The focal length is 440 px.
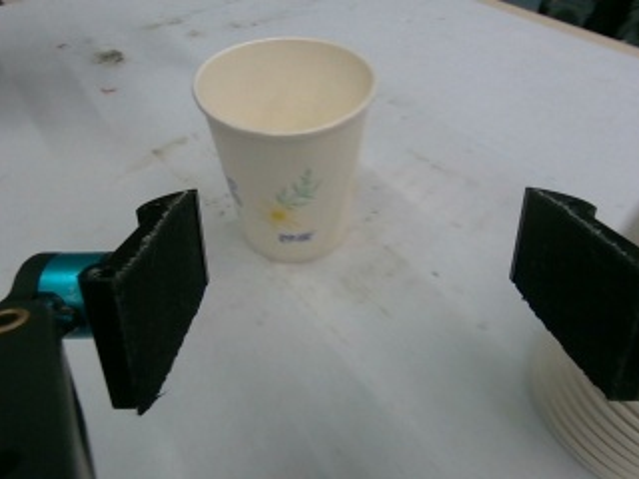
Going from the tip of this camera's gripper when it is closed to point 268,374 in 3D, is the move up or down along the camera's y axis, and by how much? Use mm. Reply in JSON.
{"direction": "down", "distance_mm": 47}

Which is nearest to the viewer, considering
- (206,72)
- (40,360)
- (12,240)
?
(40,360)

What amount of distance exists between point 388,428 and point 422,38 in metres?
0.336

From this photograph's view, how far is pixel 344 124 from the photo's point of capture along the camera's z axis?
15.3cm

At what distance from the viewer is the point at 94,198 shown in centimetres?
23.9

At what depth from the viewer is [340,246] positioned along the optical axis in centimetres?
21.6

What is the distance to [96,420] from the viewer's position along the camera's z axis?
6.26 inches

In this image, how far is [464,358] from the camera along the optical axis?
0.175 m

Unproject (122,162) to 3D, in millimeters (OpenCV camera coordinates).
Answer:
(-118, -46, 260)

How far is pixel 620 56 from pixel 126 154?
15.43 inches

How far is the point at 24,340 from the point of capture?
6.2cm

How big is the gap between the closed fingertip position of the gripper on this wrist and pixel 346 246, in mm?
104

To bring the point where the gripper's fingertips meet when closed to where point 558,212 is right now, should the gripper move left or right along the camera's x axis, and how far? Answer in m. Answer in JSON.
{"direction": "right", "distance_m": 0.037}

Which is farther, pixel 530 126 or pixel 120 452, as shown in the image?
pixel 530 126

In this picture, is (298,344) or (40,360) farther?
(298,344)

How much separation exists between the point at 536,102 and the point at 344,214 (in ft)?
0.645

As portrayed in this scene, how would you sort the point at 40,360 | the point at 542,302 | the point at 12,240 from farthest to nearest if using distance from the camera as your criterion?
the point at 12,240 → the point at 542,302 → the point at 40,360

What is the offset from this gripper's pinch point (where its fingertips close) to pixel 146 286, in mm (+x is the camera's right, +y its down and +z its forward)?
(-41, 2, -35)

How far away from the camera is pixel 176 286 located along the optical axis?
0.089 meters

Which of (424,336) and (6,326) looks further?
(424,336)

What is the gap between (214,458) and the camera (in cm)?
15.0

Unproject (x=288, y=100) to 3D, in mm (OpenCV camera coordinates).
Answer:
(-14, -63, 198)

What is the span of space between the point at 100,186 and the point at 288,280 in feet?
0.419

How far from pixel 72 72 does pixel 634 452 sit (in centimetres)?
40.1

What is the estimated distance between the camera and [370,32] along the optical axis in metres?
0.386

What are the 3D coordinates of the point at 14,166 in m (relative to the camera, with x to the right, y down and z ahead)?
(-0.180, -0.043, 0.257)

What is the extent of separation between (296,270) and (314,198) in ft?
0.145
